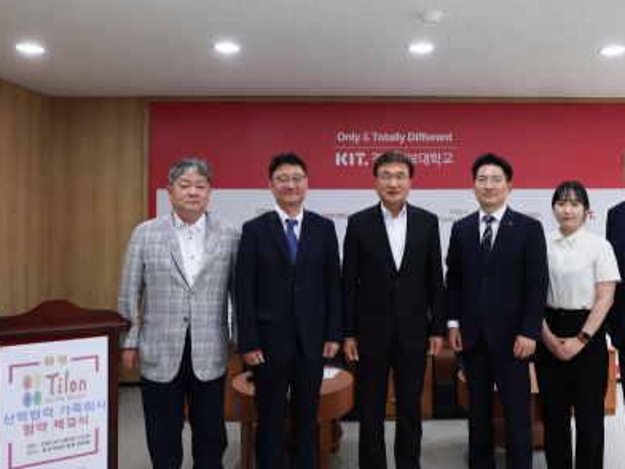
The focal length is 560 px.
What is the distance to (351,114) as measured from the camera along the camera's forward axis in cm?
577

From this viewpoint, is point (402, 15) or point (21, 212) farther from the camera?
point (21, 212)

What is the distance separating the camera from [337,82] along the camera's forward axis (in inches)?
205

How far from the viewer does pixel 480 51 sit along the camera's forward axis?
4263mm

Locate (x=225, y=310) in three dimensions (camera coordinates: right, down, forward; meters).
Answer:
(-0.44, 0.39, 2.84)

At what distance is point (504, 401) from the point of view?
2.77 m

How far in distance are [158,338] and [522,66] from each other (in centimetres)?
367

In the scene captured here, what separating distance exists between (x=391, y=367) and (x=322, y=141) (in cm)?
335

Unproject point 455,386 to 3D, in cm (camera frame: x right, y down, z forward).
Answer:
(121, 129, 457)

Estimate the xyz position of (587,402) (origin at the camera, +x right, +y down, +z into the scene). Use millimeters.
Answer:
(1427, 872, 2760)

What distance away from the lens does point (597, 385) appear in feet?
9.02

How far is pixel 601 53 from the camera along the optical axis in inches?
167

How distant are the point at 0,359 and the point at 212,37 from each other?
104 inches

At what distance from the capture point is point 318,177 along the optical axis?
5784 millimetres

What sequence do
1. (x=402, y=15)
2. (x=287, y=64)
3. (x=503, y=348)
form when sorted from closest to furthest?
1. (x=503, y=348)
2. (x=402, y=15)
3. (x=287, y=64)

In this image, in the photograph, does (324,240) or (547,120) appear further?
(547,120)

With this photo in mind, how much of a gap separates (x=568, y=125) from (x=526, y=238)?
11.7 ft

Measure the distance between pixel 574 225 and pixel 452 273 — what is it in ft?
2.25

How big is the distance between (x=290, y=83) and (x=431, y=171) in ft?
5.47

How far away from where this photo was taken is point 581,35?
388 cm

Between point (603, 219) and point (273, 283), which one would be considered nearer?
point (273, 283)

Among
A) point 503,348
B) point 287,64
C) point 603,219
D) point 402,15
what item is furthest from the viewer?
point 603,219

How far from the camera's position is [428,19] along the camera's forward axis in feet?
11.8
